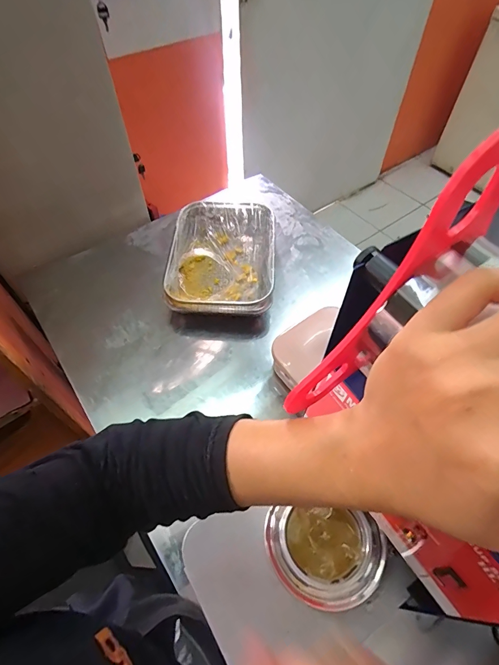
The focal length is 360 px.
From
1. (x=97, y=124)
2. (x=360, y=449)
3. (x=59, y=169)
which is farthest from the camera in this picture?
(x=59, y=169)

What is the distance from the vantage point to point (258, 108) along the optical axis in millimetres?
1491

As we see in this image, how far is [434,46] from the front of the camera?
1.789 metres

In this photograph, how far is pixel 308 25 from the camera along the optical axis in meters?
1.379

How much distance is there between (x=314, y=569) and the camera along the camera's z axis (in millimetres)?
357

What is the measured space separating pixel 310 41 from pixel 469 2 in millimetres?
912

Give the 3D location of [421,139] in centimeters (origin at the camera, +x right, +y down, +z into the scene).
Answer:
(108.5, -122.1, 228.6)

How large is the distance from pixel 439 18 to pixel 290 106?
0.840 metres

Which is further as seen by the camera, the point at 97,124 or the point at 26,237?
the point at 26,237

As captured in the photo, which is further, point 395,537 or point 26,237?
point 26,237

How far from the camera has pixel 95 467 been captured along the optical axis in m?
0.251

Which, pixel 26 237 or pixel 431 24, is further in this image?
pixel 431 24

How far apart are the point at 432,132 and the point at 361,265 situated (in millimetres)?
2620

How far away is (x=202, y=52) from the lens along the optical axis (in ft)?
3.881

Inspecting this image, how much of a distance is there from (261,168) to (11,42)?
144.2 cm

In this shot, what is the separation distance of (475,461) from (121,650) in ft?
0.862

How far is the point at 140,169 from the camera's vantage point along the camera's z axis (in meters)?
1.033

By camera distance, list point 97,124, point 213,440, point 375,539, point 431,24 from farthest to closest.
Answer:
point 431,24 > point 97,124 > point 375,539 > point 213,440

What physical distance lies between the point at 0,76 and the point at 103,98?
27.9 cm

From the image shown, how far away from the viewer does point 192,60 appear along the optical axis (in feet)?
3.899

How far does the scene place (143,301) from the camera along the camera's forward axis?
73.8 centimetres

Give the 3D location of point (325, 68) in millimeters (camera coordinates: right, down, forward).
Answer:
(329, -1154, 1578)

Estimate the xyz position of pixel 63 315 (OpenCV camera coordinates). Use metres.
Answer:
(-0.363, -0.033, 0.705)
